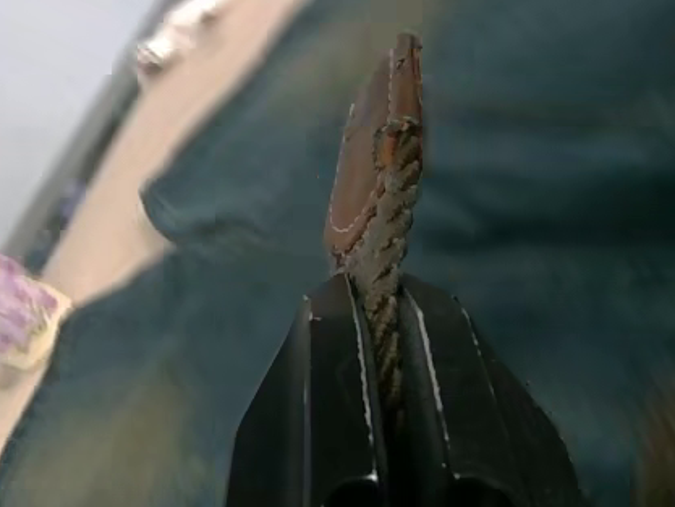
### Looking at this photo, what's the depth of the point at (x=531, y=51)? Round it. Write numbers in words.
Twenty-six centimetres

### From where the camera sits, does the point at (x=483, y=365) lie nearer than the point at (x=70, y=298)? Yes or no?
Yes

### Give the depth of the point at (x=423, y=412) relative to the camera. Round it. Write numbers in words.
Seven centimetres

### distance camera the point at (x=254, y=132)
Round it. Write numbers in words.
Forty centimetres

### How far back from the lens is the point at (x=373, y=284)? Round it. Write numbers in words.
Nine centimetres

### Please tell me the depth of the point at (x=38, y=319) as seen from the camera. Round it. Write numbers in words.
Forty-three centimetres

